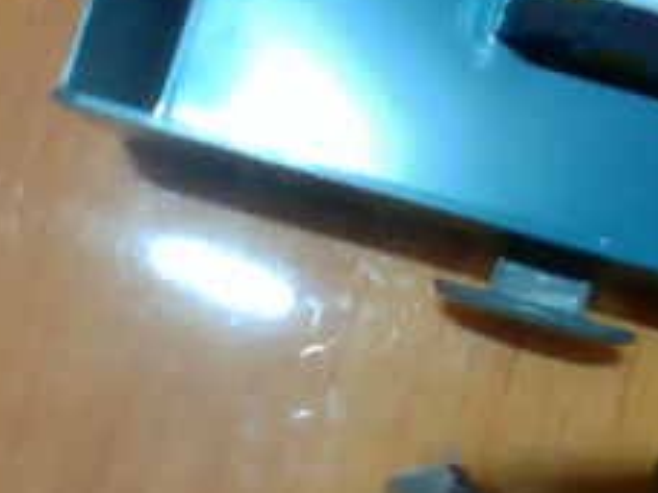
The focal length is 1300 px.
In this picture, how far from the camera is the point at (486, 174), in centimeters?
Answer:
It's 29.3 centimeters away.
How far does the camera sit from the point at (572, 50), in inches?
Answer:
Roughly 11.4 inches from the viewpoint.
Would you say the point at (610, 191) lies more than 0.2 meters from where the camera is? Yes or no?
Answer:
yes
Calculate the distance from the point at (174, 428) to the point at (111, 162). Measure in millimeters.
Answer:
It's about 62 millimeters.
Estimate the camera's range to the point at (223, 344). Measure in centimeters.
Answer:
29.2 centimeters or so.
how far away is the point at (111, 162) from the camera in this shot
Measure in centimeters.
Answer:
Close to 29.7 centimeters.
